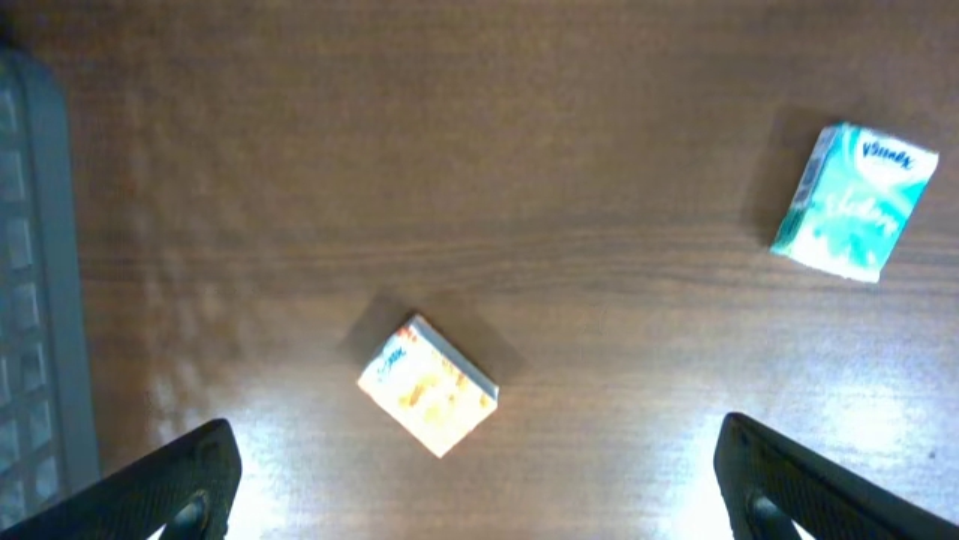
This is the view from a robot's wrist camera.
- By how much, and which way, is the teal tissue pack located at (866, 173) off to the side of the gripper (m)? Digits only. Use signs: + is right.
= 0.207
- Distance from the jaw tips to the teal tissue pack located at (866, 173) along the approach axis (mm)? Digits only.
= 184
